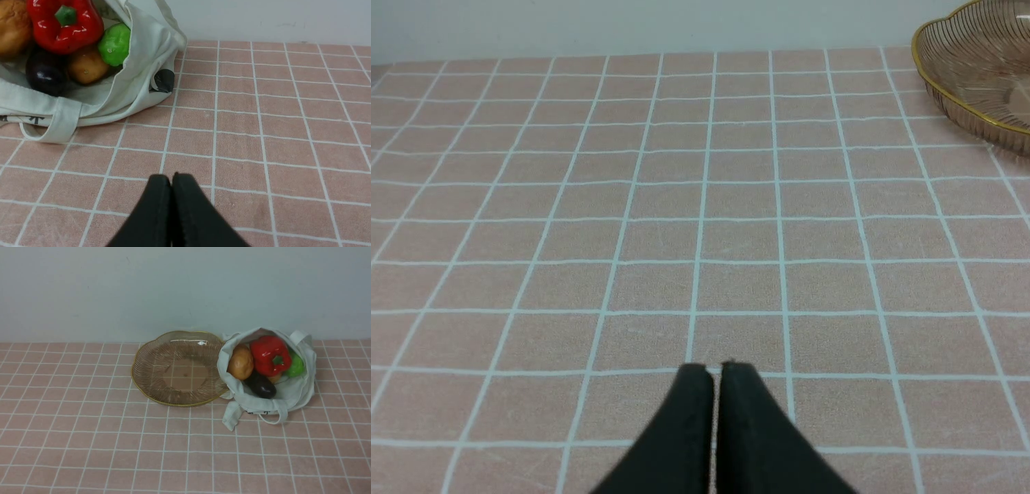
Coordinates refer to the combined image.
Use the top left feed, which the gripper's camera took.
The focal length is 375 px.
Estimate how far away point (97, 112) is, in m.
0.39
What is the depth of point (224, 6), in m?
0.56
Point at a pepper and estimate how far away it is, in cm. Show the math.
Location: (65, 14)
Opposite edges: (33, 25), (95, 8)
Size in pixels = sqrt((95 - 33)^2 + (25 - 8)^2) = 64 px
Physical size: about 6.9 cm
Distance = focal length * physical size / size in pixels = 375 * 6.9 / 64 = 40.4 cm
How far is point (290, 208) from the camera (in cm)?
32.3
